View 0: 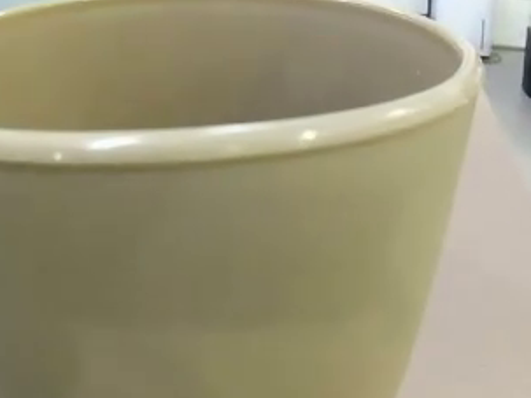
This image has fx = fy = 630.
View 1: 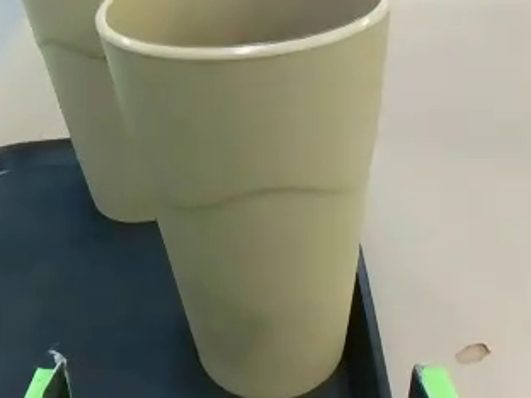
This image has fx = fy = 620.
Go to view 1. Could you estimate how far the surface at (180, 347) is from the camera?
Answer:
27.1 cm
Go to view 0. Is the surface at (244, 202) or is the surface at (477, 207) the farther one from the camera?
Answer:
the surface at (477, 207)
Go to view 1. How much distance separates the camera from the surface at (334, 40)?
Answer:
14.5 cm
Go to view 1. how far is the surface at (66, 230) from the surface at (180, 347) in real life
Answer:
11.3 cm
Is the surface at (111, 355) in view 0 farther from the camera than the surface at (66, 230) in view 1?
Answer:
no
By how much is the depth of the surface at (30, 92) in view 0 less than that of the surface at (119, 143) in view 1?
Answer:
20.1 cm
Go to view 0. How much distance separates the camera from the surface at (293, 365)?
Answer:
6.9 cm
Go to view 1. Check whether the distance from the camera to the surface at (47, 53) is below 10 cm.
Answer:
no
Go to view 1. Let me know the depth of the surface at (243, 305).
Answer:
20.2 cm
